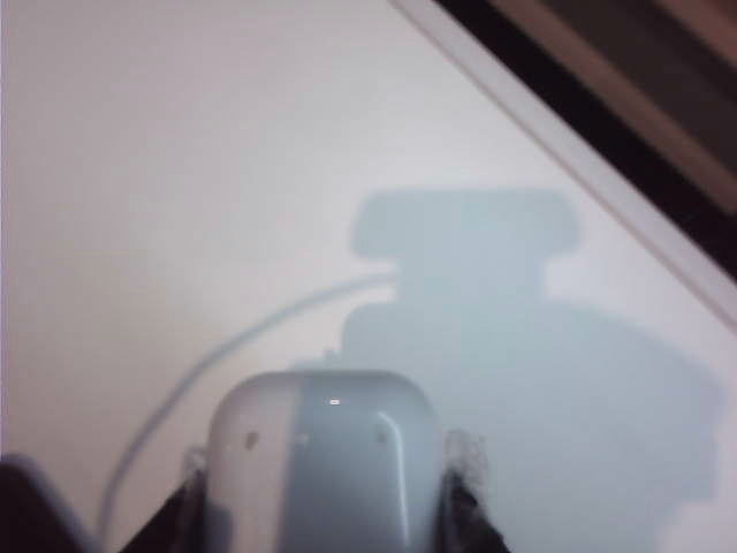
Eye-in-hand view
Measured from the camera, the spot at pixel (572, 278) is 20.4 centimetres away.
The spot at pixel (120, 304) is at a depth of 20.7 centimetres.
The range from the camera to the spot at pixel (447, 72) is 22.3 centimetres.
Seen from the camera, the spot at pixel (234, 529) lies at a depth of 8.7 centimetres.
distance from the spot at pixel (447, 72) to the spot at pixel (198, 89) is roughly 10.6 centimetres
